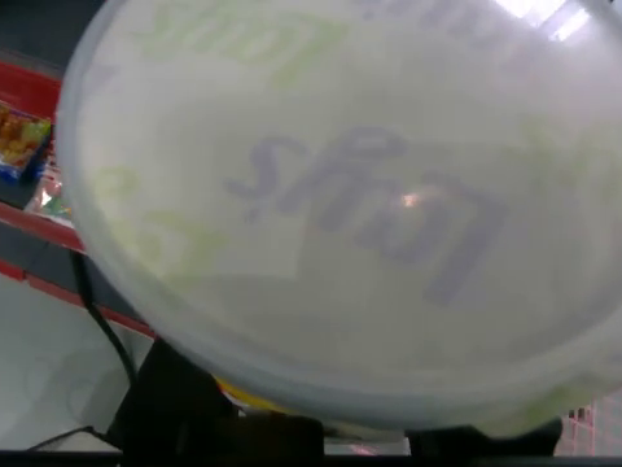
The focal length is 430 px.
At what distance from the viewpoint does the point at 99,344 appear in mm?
1079

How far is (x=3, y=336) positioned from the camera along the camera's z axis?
1060 millimetres

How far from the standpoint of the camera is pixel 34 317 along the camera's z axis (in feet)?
3.564

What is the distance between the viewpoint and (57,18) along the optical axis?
355mm

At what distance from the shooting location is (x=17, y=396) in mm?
1010

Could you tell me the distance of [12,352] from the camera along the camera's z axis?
1.047 m

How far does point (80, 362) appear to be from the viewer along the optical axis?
1.061 meters

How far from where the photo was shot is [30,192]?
739 mm

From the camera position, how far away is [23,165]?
0.742m
